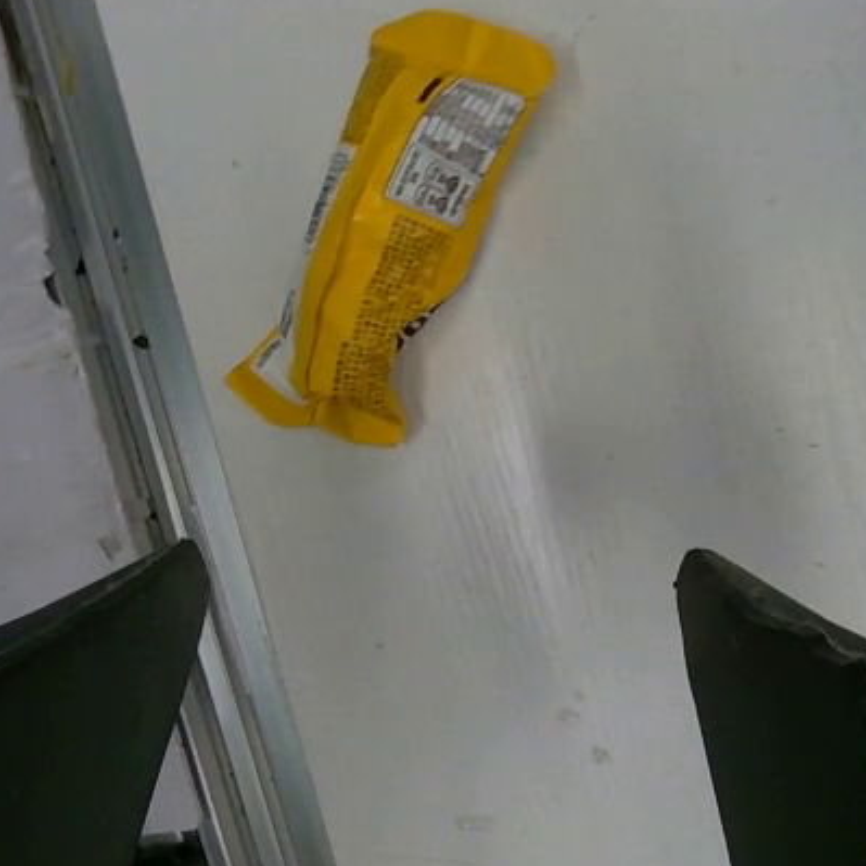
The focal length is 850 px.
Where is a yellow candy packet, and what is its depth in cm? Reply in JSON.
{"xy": [448, 90], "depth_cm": 23.7}
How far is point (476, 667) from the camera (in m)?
0.280
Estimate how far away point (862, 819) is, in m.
0.080
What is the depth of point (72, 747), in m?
0.101
